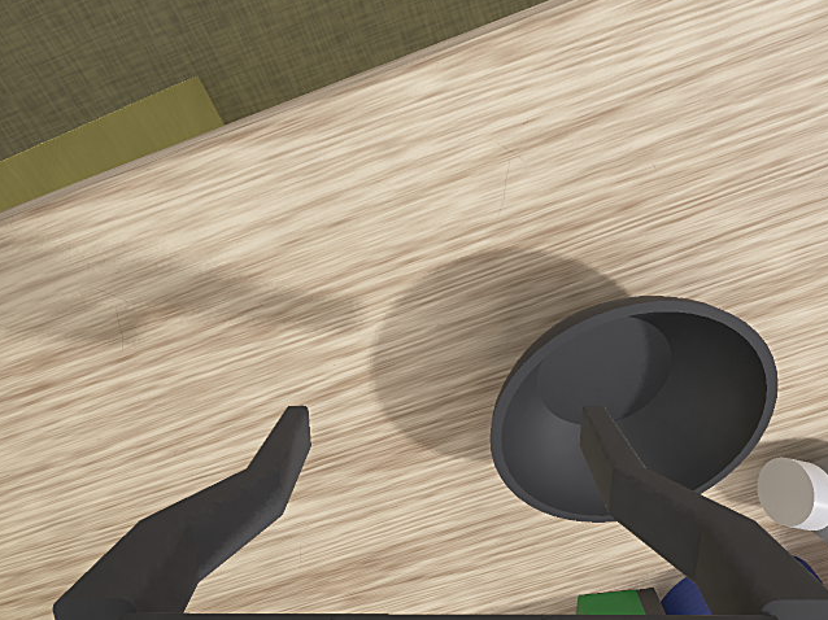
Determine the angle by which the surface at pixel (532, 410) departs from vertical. 44°
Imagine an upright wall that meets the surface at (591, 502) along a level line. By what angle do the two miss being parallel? 21°
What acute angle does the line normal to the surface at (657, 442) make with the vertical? 50°
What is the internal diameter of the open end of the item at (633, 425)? 100 mm
